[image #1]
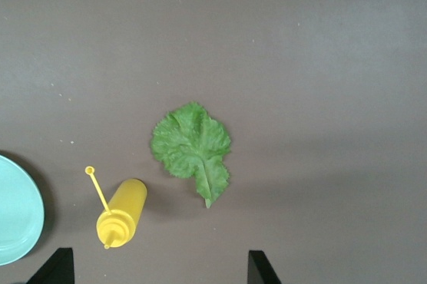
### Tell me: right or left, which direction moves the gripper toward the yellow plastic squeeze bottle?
Left

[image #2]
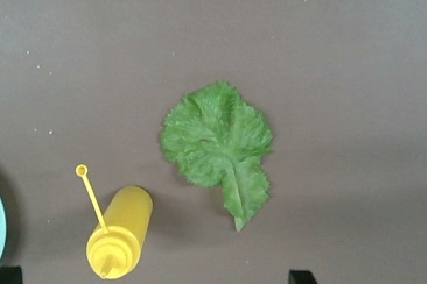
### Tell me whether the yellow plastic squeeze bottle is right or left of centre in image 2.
Left

